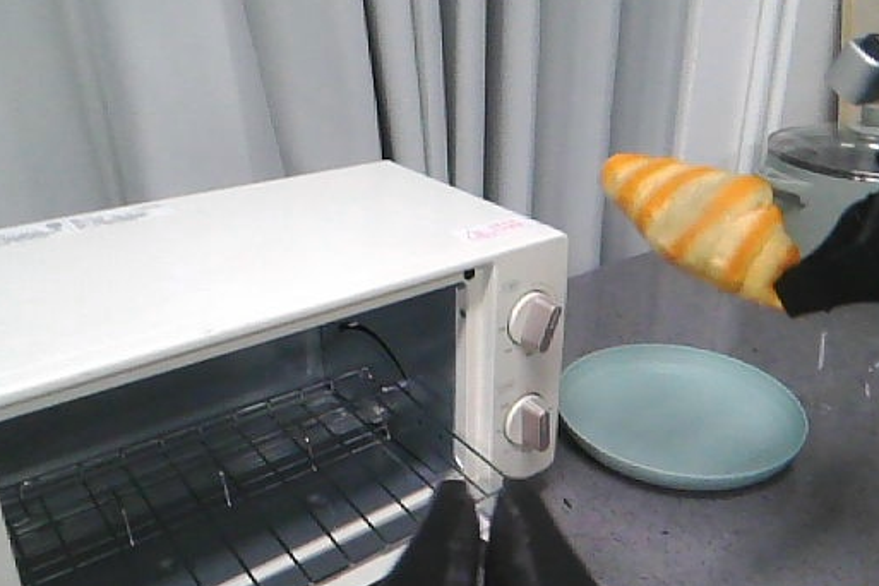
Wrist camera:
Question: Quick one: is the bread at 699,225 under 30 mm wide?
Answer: No

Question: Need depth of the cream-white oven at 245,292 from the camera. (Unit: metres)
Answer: 0.429

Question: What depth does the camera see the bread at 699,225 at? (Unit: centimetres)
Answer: 46.5

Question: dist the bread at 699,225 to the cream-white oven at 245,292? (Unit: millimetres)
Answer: 245

